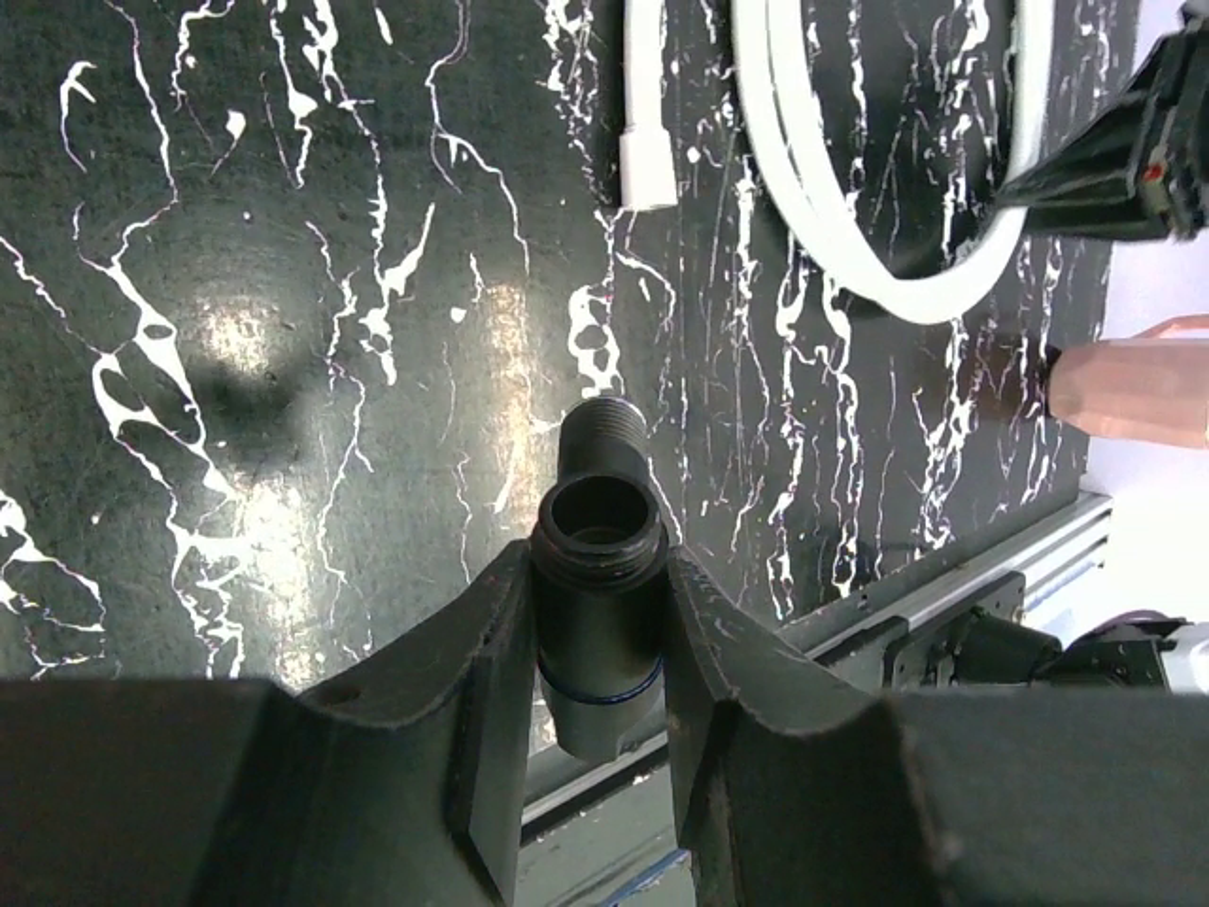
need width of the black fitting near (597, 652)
2.2 cm

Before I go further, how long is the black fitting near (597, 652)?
7.7 cm

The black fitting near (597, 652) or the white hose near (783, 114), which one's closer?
the black fitting

